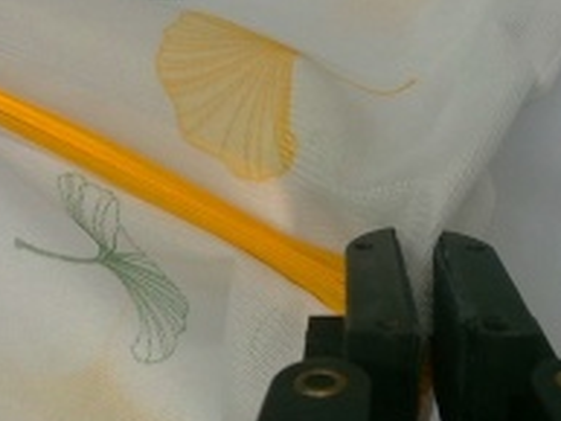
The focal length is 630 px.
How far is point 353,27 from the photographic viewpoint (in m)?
0.201

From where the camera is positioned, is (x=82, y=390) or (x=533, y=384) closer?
(x=533, y=384)

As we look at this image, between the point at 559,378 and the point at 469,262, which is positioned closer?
the point at 559,378

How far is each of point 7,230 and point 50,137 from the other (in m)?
0.032

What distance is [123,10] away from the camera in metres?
0.183

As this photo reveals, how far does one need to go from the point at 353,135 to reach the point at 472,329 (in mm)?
89

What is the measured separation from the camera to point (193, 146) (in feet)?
0.543

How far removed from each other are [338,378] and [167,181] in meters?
0.104

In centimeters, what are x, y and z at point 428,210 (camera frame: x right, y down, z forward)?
(3.1, 0.0, 12.9)

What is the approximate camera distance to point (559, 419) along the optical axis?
0.060 m

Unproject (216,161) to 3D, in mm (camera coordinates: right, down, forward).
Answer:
(-15, -12, 160)

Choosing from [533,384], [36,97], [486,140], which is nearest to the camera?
[533,384]

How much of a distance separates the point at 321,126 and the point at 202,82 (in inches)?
1.44

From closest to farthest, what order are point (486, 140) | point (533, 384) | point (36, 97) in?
point (533, 384)
point (486, 140)
point (36, 97)

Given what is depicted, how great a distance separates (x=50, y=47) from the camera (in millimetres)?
182

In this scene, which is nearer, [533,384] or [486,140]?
[533,384]

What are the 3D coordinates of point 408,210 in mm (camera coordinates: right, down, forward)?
(27, 0, 132)

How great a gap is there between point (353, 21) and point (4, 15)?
100 millimetres

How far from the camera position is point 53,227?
185 mm

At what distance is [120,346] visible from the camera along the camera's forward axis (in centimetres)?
17.3

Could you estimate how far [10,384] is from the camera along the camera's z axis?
0.179m

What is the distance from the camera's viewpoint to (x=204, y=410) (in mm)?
162

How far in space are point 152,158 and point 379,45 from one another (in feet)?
0.251
